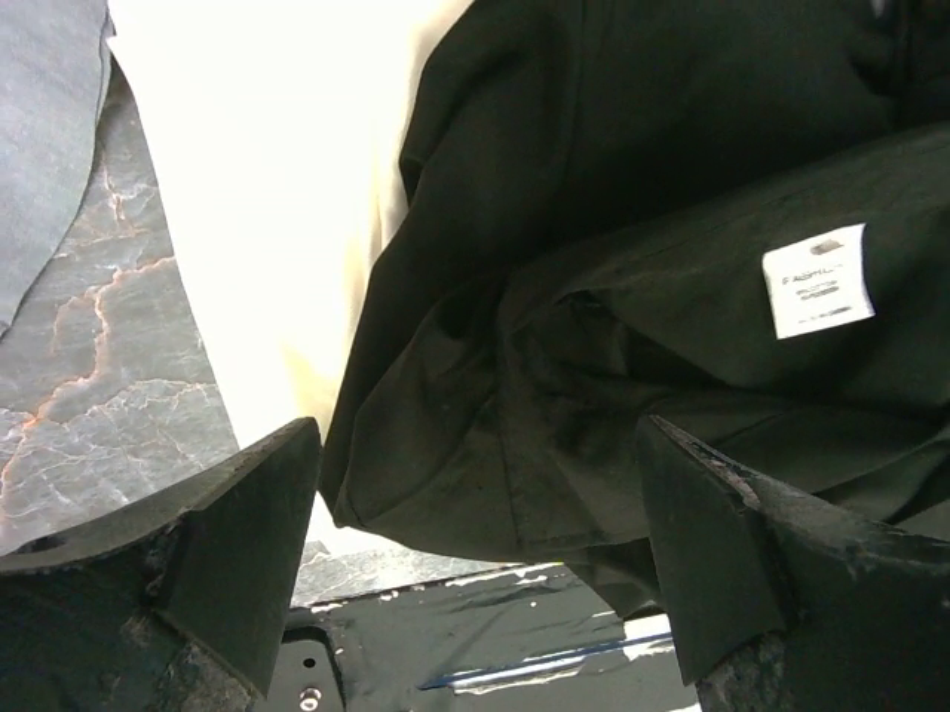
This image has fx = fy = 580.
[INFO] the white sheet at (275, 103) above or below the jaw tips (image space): above
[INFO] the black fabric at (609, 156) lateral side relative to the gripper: right
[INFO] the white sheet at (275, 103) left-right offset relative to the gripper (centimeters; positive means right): -7.2
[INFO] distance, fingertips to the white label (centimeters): 12.3
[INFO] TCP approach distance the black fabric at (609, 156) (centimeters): 8.6
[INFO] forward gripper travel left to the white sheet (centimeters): 12.4
